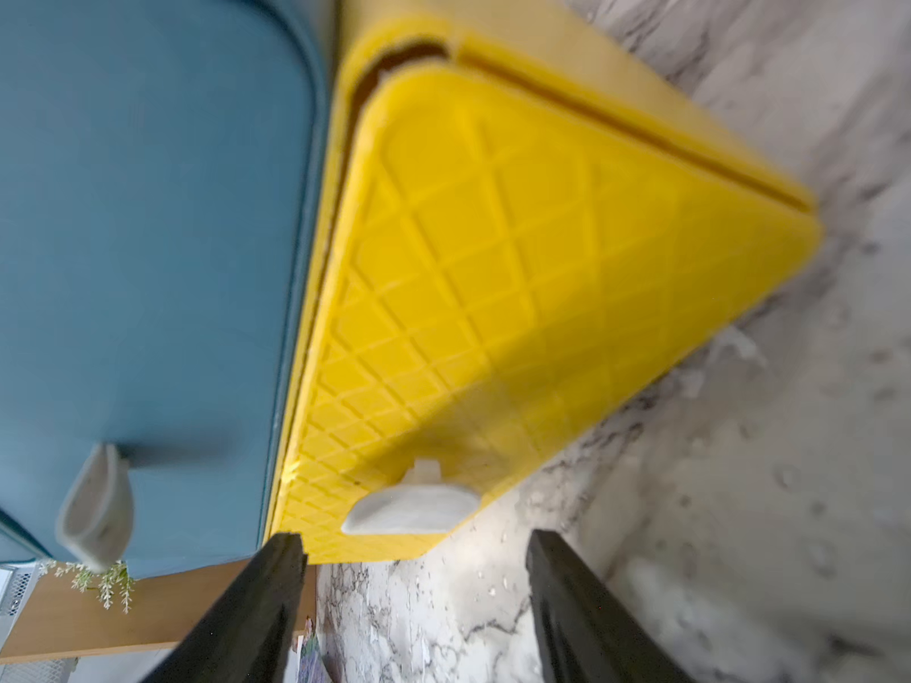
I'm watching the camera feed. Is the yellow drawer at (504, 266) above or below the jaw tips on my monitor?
The yellow drawer at (504, 266) appears above the jaw tips in the picture.
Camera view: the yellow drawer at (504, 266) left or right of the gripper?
Easy: right.
